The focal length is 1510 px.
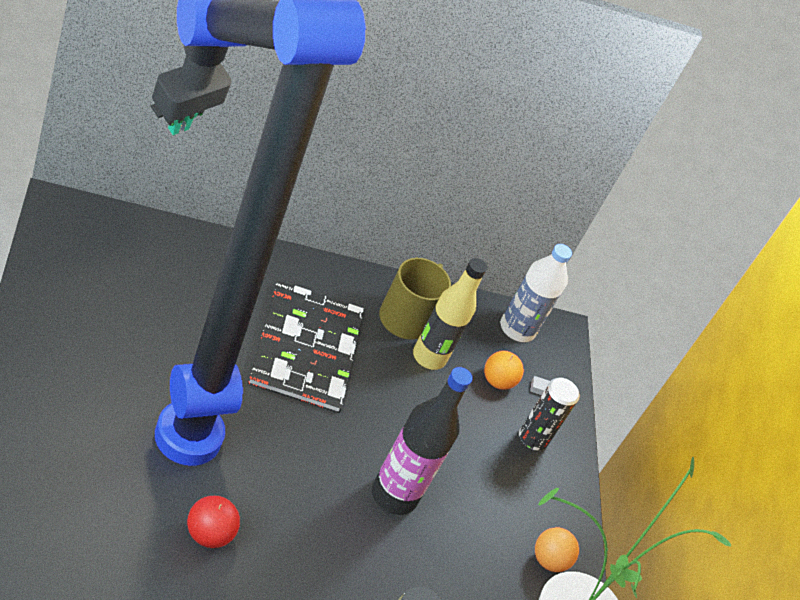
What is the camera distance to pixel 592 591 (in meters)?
2.17

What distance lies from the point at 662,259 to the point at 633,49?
5.101 feet

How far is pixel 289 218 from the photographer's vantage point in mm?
2864

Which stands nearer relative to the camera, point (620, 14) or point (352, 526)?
point (352, 526)

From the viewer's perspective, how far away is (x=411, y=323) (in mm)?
2506

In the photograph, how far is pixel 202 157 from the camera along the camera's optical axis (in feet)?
9.04

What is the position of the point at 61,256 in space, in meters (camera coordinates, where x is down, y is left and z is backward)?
(-0.069, 0.540, -2.415)

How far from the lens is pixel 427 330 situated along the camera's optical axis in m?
2.47

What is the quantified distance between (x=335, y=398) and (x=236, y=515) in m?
0.32

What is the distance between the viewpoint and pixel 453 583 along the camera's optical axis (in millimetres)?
2247

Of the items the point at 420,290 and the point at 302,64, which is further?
the point at 420,290

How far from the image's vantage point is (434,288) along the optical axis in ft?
8.37

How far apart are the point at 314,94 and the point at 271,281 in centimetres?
78.4

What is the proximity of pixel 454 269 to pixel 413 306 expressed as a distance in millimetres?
488

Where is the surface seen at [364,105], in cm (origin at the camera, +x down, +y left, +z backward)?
(-34.1, 6.2, -265.4)

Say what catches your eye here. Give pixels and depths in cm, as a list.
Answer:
- book [307,346]: 244.0 cm
- ball [556,549]: 227.3 cm

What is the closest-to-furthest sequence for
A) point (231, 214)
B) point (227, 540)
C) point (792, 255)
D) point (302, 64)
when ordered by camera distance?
point (302, 64), point (227, 540), point (792, 255), point (231, 214)

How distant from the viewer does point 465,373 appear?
211.2 cm
